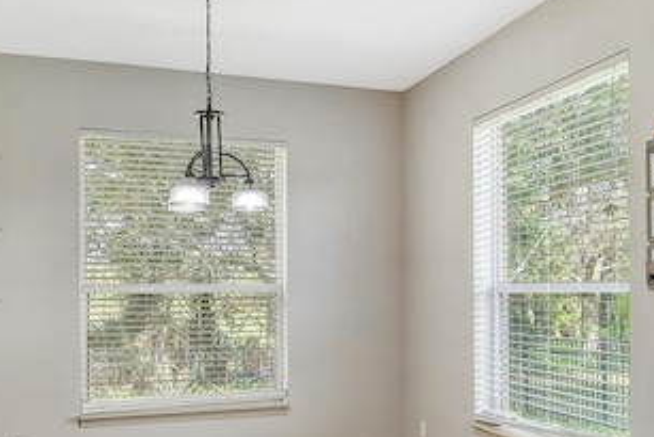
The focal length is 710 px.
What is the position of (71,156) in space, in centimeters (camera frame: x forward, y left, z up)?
(427, 151, 35)

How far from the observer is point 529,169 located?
3.67 metres

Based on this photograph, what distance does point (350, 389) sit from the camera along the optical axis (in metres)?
4.70

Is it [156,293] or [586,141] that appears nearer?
[586,141]

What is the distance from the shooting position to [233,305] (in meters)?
4.53

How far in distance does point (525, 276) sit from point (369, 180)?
1.54 metres

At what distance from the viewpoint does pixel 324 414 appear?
4.62 metres

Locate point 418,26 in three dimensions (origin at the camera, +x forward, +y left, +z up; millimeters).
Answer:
(3816, -472, 969)

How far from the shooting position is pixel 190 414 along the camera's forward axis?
4323 millimetres

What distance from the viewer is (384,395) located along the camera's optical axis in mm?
4771

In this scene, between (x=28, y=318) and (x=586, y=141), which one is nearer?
(x=586, y=141)

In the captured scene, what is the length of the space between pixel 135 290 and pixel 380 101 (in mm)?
2082

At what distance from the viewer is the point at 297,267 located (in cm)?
466

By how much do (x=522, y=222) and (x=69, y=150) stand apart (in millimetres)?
2631

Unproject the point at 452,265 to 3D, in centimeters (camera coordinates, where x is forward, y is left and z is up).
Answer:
(426, -75, -29)

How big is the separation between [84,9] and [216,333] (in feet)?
6.60

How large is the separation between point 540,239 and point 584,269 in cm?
37

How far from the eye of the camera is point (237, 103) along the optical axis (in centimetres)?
464

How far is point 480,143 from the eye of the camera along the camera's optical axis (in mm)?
4072

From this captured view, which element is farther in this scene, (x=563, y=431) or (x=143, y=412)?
(x=143, y=412)

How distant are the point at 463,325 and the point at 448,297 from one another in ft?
0.79
